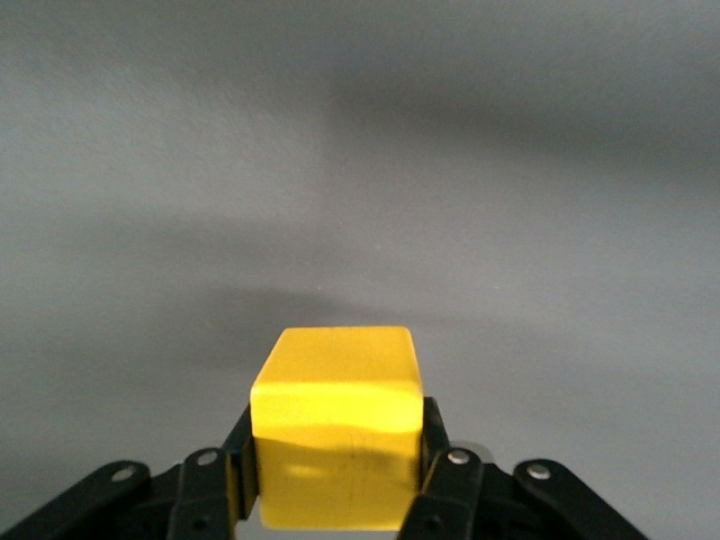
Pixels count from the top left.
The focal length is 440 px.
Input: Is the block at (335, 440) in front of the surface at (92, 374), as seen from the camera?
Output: yep
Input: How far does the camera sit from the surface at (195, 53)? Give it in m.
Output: The camera is 0.27 m from the surface at (195, 53).
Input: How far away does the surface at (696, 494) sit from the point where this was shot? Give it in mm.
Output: Its depth is about 333 mm.
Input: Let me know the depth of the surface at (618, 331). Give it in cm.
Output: It's 30 cm away.
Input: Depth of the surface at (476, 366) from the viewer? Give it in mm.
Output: I'd say 309 mm.
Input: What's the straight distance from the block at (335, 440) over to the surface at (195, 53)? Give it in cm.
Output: About 25 cm apart.
